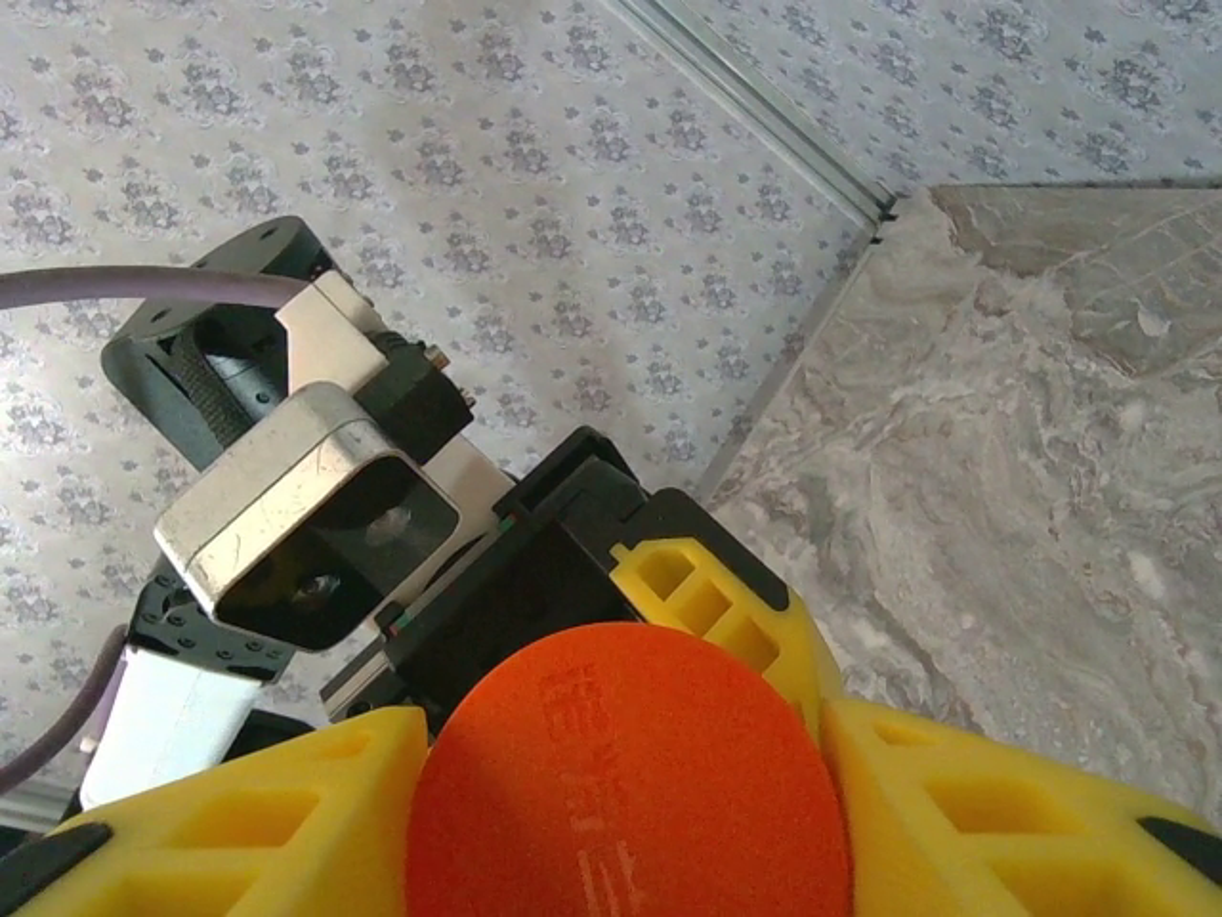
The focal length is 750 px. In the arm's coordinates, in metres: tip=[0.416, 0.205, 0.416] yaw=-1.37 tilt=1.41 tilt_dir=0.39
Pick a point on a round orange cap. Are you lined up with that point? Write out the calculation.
Round orange cap: at (629, 784)
Going straight down, the gripper lands at: (621, 741)
Gap right in the picture ≈ 0.009 m
Gap up in the picture ≈ -0.011 m
Picture right, in the arm's axes = (cos(yaw), sin(yaw)) = (cos(-1.37), sin(-1.37)) = (0.199, -0.980)
Picture up, in the arm's axes = (-sin(yaw), cos(yaw)) = (0.980, 0.199)
Move = gap right × picture right + gap up × picture up = 0.009 × (0.199, -0.980) + (-0.011) × (0.980, 0.199) = (-0.009, -0.011) m
New position = tip + move = (0.416, 0.205) + (-0.009, -0.011) = (0.407, 0.194) m
Distance to move = √((-0.009)² + (-0.011)²) = 0.014 m
Lined up (within 0.02 m)? 0.014 < 0.02, so yes
